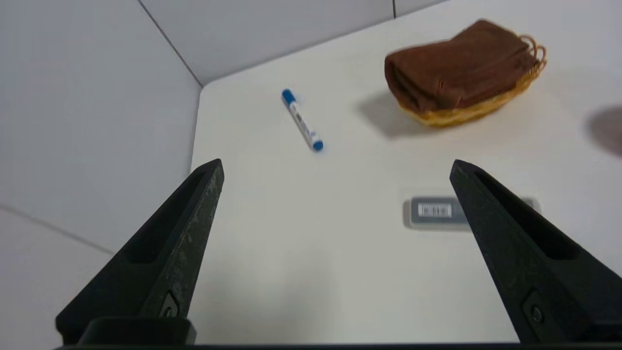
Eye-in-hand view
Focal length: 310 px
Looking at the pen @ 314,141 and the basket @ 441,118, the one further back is the pen.
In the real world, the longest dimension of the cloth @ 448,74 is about 15.9 cm.
